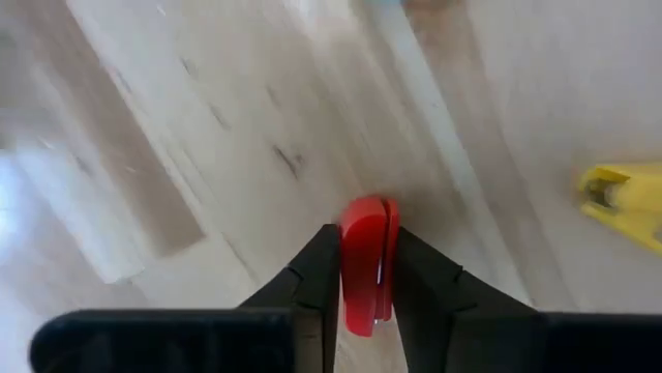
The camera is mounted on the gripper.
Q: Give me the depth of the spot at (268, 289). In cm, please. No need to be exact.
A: 7 centimetres
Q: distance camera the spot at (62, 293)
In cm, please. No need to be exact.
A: 12 centimetres
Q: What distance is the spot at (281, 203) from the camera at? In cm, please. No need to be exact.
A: 11 centimetres
